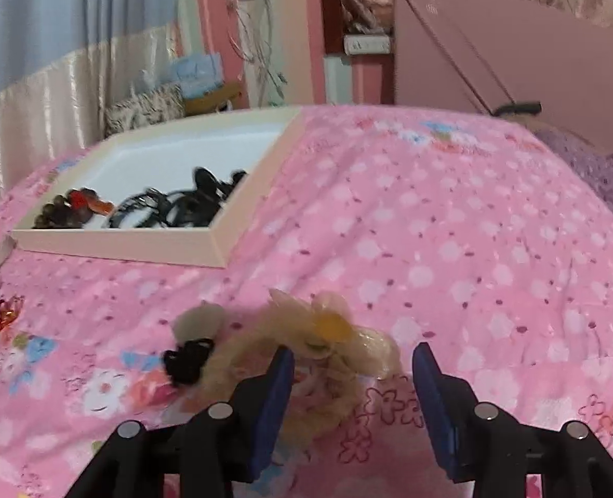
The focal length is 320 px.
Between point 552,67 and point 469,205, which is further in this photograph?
point 552,67

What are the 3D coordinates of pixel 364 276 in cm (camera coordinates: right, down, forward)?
(3.5, 1.6, 18.7)

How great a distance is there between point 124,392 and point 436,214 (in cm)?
23.8

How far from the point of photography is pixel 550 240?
18.7cm

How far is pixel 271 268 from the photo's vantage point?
203 millimetres

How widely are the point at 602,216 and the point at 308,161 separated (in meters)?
0.295

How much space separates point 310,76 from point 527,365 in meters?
1.110

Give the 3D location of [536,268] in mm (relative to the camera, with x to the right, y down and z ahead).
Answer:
(149, 11, 170)

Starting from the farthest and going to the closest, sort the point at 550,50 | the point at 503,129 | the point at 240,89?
the point at 240,89, the point at 550,50, the point at 503,129

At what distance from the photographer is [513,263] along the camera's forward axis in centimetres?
17.6

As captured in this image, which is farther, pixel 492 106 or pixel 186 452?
pixel 492 106

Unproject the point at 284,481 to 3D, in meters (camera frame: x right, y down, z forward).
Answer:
(-0.013, 0.095, 0.107)

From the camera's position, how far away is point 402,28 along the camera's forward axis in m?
0.749

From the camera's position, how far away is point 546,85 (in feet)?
2.317

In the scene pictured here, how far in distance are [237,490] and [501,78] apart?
108.9cm

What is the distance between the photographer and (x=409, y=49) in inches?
30.58

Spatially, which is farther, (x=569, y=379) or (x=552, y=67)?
(x=552, y=67)

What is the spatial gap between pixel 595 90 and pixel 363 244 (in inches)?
45.32

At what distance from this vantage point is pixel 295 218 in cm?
23.6

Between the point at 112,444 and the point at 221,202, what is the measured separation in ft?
0.652

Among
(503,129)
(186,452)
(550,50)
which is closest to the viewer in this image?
(186,452)

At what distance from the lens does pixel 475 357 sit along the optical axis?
0.446 ft

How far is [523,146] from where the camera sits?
1.031 feet
